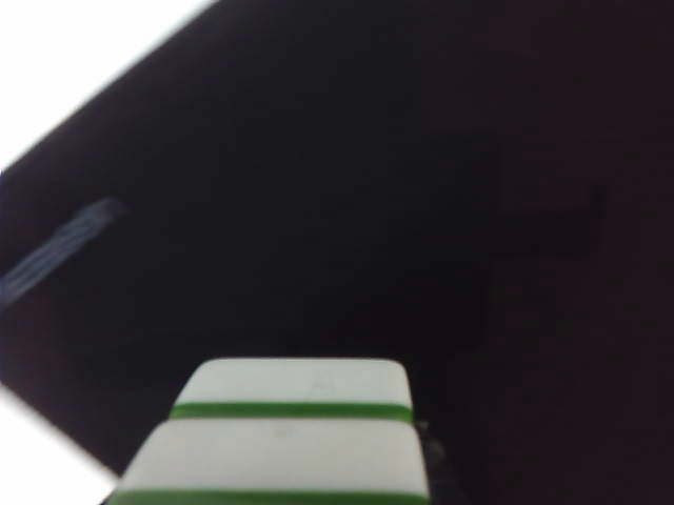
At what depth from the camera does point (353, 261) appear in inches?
5.40

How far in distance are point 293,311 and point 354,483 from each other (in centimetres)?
7.9

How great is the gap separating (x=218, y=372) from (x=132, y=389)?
0.058 metres

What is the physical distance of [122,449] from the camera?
0.145m

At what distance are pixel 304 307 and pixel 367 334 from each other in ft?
0.069

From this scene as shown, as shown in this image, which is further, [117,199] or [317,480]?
[117,199]

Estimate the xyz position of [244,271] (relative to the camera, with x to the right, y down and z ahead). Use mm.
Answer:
(-28, 5, 134)

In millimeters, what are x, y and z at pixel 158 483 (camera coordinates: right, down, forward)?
(-26, 32, 67)

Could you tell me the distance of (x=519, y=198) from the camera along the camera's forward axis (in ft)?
0.453

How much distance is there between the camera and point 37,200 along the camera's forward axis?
4.74 inches

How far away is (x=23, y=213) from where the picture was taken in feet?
0.397

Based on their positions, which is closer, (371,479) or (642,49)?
(371,479)

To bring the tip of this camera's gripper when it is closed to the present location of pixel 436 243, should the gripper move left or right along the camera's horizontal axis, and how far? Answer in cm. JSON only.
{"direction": "right", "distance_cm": 3.6}

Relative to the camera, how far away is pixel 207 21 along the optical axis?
0.114 meters

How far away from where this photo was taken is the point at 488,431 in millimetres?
161

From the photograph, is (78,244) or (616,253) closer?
(78,244)

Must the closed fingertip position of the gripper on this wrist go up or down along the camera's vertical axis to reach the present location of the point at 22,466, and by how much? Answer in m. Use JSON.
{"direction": "down", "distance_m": 0.028}

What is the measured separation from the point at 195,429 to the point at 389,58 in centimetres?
9.6

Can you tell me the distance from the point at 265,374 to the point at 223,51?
0.077 metres

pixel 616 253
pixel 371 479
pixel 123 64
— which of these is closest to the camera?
pixel 371 479

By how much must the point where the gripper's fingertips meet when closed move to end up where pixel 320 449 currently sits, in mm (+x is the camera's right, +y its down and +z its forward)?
(6, -9, -25)

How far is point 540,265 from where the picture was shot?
5.74 inches

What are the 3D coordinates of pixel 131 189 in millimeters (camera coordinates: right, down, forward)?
(-55, -16, 123)

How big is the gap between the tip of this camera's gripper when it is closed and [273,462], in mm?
28

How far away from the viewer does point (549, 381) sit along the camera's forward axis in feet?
0.521

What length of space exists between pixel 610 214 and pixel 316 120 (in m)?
0.092

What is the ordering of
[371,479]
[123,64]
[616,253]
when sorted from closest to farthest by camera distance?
[371,479] < [123,64] < [616,253]
